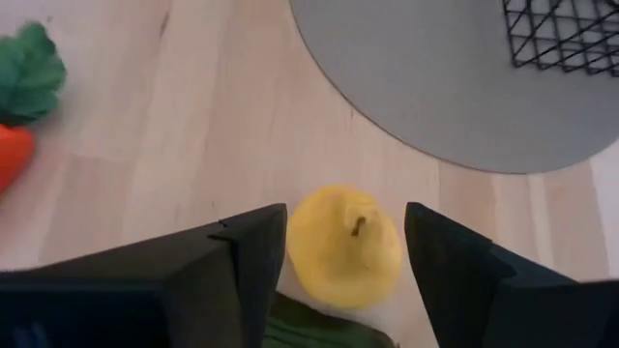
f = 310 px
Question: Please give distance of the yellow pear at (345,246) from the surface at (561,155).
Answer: About 242mm

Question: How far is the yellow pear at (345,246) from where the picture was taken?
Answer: About 154mm

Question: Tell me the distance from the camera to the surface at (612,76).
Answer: About 301mm

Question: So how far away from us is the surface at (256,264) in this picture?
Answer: About 75mm

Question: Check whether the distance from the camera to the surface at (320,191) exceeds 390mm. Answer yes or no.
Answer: No

